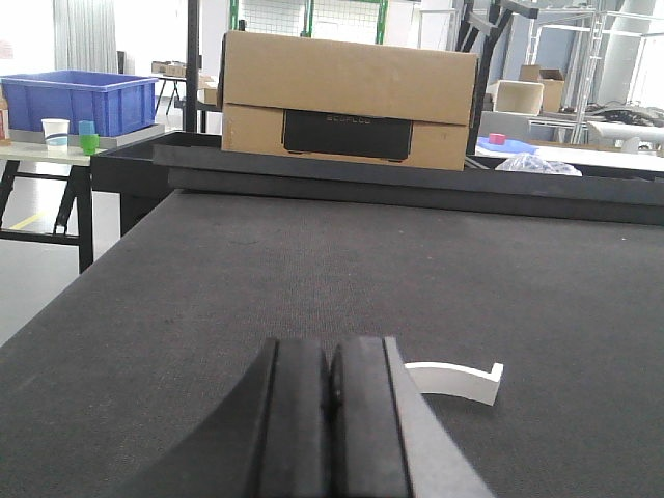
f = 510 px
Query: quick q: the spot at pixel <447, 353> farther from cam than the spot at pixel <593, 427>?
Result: yes
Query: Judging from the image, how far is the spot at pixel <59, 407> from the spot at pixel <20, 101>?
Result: 50.8 in
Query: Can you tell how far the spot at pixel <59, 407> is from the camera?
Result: 13.8 in
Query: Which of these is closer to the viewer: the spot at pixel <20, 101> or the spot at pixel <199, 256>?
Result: the spot at pixel <199, 256>
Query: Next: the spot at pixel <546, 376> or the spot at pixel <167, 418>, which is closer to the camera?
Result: the spot at pixel <167, 418>
